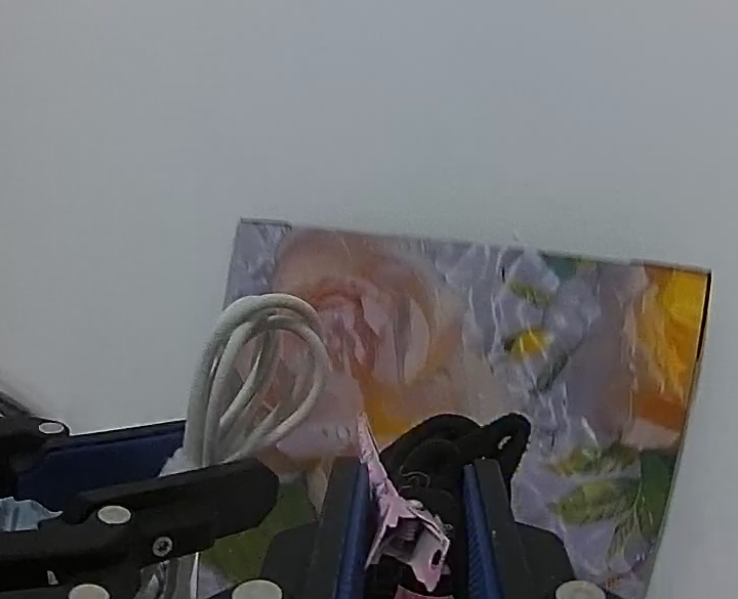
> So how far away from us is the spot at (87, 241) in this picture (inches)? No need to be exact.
The camera is 20 inches from the spot at (87, 241).
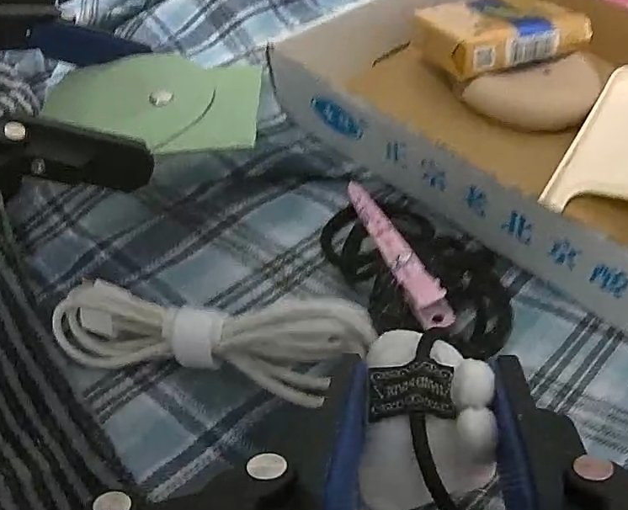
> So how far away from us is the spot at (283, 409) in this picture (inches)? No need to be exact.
The camera is 6 inches from the spot at (283, 409).
